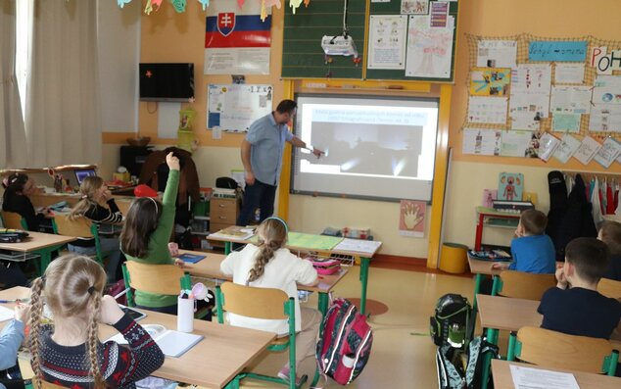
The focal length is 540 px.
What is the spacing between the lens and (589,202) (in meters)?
5.67

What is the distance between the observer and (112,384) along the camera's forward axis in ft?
5.48

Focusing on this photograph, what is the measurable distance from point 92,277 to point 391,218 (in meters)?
4.98

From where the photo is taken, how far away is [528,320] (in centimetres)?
261

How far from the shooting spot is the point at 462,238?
246 inches

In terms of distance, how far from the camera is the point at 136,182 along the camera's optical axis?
658 cm

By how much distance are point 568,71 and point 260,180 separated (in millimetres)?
3471

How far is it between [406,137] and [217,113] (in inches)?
95.1

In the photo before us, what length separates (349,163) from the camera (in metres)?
6.48

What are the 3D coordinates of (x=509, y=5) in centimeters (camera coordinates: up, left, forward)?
(204, -216, 584)

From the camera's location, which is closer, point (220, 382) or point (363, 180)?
point (220, 382)

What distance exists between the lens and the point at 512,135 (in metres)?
5.95

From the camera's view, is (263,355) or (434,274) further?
(434,274)

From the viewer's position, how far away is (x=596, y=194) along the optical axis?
566 centimetres

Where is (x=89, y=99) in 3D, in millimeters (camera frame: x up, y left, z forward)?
(1081, 2514, 6145)

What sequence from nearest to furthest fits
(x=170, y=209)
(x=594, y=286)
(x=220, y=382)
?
(x=220, y=382) < (x=594, y=286) < (x=170, y=209)

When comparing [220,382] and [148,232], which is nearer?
[220,382]

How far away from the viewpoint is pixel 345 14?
537 cm

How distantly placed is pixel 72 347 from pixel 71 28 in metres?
5.13

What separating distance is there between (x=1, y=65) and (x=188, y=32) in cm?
247

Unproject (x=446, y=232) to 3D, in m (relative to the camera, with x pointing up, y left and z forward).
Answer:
(-0.44, -1.58, 6.29)

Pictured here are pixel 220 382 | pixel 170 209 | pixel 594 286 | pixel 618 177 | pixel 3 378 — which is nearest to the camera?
pixel 220 382

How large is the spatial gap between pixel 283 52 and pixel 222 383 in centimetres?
515
